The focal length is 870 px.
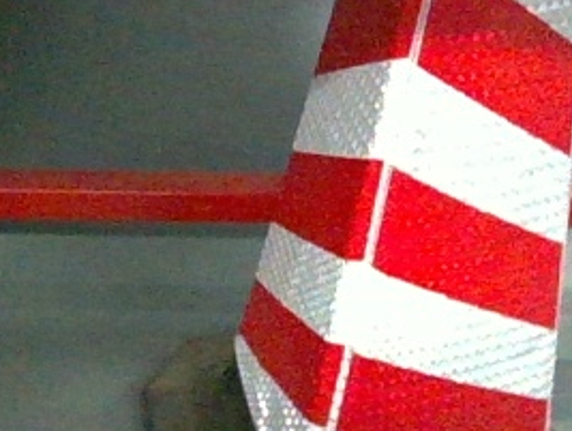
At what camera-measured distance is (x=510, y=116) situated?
511mm

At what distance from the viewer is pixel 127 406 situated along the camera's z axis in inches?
32.07

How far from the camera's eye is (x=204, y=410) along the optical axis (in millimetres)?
794

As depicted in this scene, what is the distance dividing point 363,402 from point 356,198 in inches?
5.54

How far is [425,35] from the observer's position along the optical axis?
474 millimetres

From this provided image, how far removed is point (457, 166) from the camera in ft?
1.690

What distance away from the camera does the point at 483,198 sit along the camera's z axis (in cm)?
53.1

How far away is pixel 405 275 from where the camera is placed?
54.0 cm

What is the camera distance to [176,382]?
0.818 metres

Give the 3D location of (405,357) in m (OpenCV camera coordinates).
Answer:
(0.075, 0.090, 0.569)

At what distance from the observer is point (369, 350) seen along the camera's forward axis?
55.9 cm

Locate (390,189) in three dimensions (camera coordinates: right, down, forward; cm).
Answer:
(6.0, -1.5, 51.2)

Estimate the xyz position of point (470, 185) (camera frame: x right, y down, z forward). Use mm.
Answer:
(107, -18, 524)
